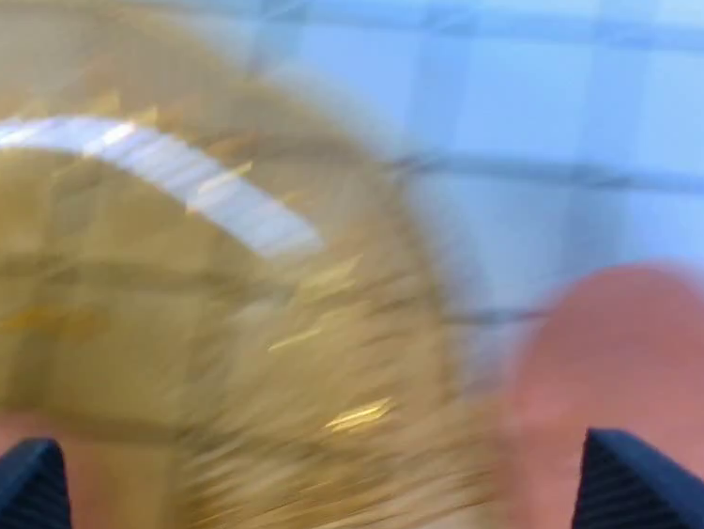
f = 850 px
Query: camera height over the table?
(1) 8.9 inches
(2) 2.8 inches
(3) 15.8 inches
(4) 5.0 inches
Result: (1)
